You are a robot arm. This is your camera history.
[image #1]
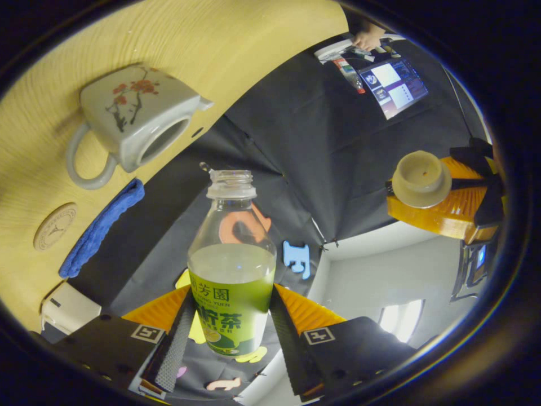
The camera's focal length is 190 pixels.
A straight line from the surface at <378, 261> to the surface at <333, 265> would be 673mm long.
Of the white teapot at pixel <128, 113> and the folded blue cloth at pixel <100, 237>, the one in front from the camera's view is the white teapot.
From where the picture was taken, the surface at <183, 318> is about 76mm away.
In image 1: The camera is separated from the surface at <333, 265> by 2334mm.
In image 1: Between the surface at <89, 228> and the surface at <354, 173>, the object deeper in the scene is the surface at <354, 173>.
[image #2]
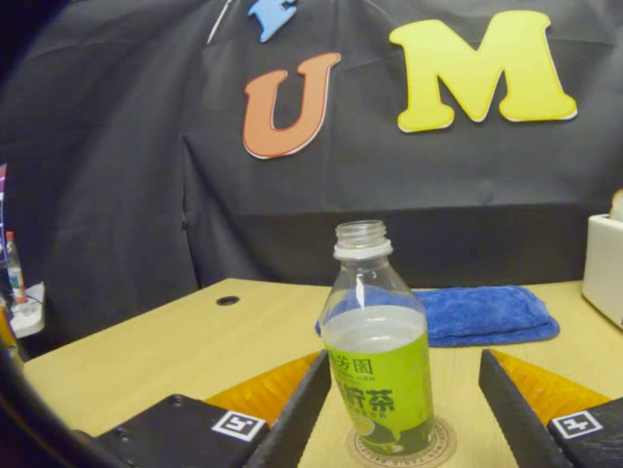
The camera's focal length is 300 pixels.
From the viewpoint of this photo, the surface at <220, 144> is 854mm away.
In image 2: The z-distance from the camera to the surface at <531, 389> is 75mm.
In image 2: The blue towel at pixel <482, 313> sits 304mm from the camera.
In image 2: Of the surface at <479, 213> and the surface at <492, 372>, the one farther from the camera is the surface at <479, 213>.
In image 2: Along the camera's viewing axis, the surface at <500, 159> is 396mm out.
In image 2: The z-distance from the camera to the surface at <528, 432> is 51mm.
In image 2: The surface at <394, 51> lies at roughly 503mm from the camera.
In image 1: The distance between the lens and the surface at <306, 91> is 796mm.
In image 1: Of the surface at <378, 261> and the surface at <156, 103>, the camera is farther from the surface at <378, 261>.
